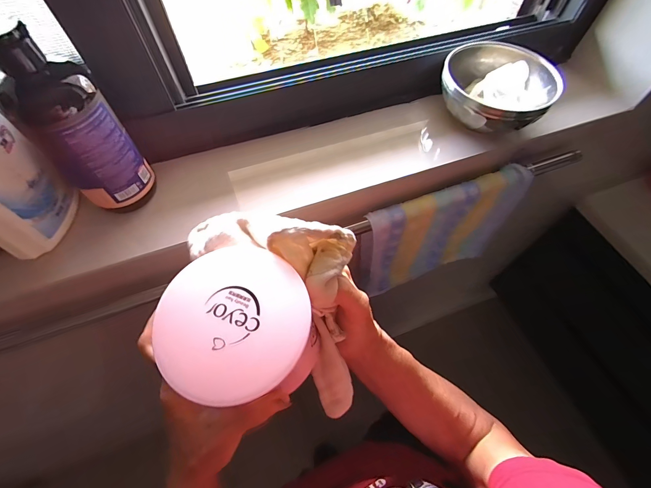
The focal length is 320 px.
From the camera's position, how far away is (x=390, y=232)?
0.41 meters

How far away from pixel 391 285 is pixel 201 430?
39.5 cm

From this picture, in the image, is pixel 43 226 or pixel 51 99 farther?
pixel 43 226

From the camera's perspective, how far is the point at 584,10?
0.43 meters

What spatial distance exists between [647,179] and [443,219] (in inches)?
22.01

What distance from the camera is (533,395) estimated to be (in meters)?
1.11

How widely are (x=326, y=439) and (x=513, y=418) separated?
72.4cm

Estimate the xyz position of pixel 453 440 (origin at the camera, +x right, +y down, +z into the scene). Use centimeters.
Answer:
(12.8, 19.7, 31.7)

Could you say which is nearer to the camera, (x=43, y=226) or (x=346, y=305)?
(x=346, y=305)

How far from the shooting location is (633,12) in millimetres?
531

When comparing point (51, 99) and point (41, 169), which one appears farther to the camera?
point (41, 169)

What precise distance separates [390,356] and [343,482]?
0.25 metres

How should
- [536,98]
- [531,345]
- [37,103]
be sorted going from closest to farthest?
1. [37,103]
2. [536,98]
3. [531,345]

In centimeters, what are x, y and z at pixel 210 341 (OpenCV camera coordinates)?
(-7.2, 6.1, 19.9)

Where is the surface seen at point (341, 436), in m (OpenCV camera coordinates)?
(0.055, 0.660, 1.088)

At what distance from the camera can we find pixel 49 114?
252 mm

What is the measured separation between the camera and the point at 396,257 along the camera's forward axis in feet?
1.58

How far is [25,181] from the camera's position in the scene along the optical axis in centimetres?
28.6

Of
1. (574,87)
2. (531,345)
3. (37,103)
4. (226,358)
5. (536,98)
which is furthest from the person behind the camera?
(531,345)

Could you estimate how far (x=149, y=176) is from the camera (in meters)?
0.34

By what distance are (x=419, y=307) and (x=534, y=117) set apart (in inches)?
44.93

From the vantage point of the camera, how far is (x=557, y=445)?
108.1 cm

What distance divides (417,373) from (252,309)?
0.19 meters
